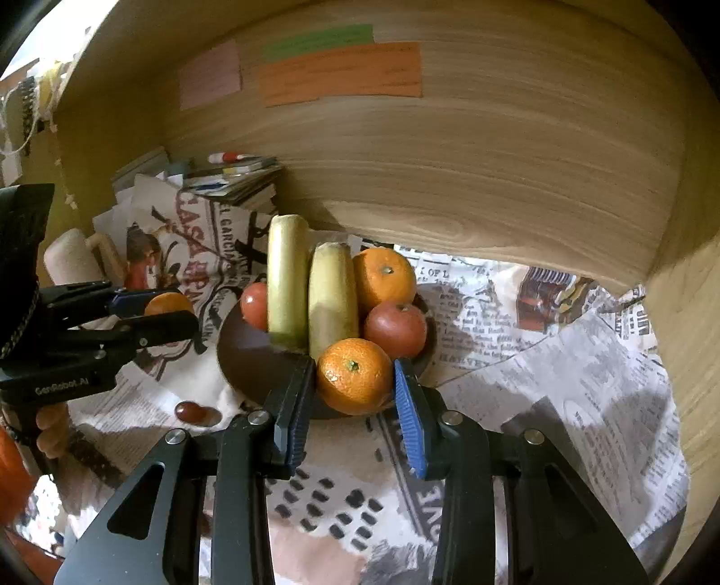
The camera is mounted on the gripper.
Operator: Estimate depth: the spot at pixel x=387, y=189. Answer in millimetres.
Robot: Maybe 305 mm.
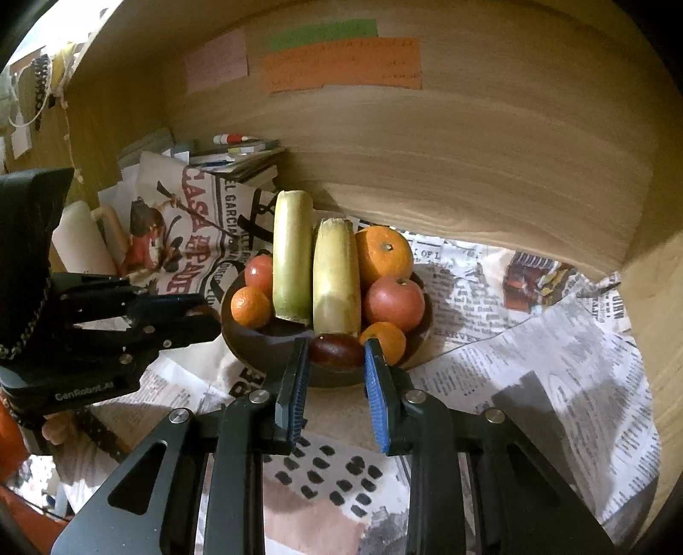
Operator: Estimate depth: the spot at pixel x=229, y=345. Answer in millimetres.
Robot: Maybe 192 mm.
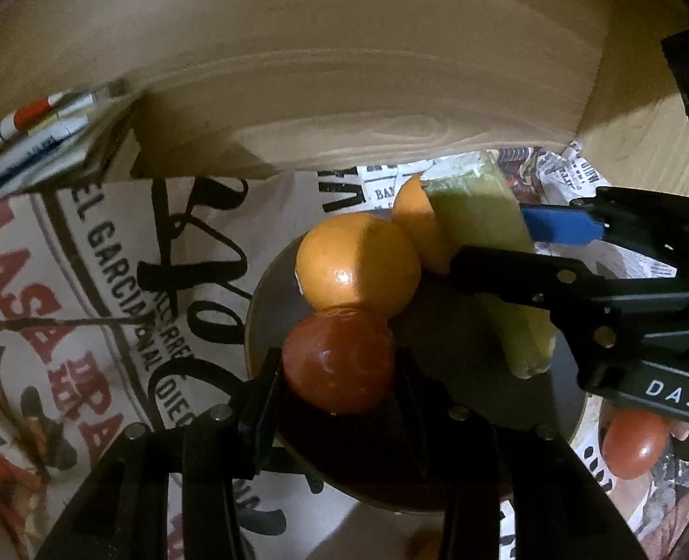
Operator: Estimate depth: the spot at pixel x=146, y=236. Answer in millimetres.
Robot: Maybe 111 mm.
